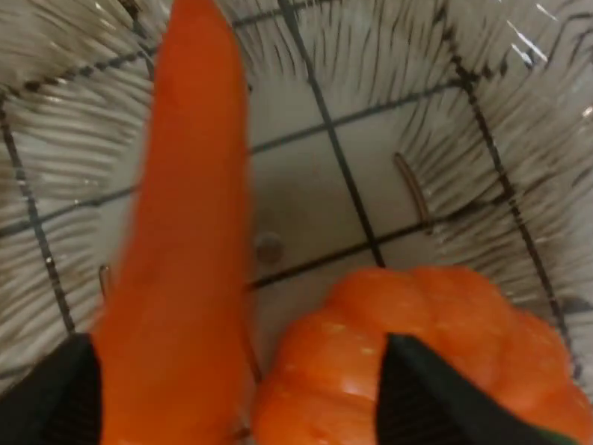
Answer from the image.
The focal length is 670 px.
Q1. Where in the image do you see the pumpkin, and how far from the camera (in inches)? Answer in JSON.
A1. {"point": [345, 356], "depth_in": 6.3}

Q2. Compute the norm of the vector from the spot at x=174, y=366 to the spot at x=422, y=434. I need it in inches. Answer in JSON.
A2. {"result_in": 3.0}

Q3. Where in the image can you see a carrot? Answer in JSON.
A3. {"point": [189, 221]}

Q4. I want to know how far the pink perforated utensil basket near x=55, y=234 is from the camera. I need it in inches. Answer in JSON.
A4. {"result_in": null}

